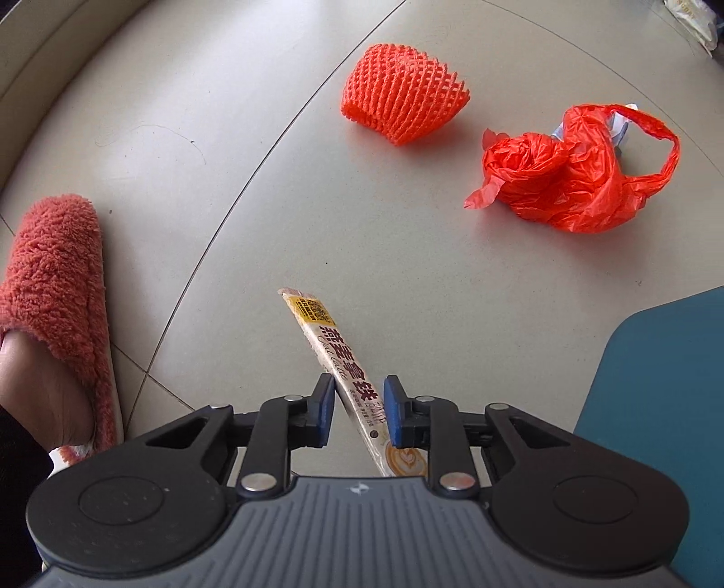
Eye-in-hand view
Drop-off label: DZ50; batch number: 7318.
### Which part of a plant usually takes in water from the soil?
The roots

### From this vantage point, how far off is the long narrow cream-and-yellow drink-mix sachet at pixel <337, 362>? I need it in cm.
Estimated at 13.8 cm.

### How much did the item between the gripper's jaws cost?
I can't tell its price from the photo.

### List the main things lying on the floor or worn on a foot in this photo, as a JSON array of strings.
["red foam fruit net", "crumpled red plastic bag", "long narrow printed sachet", "fluffy reddish slipper"]

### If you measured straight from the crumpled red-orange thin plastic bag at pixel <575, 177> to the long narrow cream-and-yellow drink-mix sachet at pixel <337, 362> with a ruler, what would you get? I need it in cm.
It comes to 23.4 cm.

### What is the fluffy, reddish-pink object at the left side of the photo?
It is a fluffy slipper on someone's foot.

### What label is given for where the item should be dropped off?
The drop-off label is DZ50.

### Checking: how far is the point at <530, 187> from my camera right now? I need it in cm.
Around 23.0 cm.

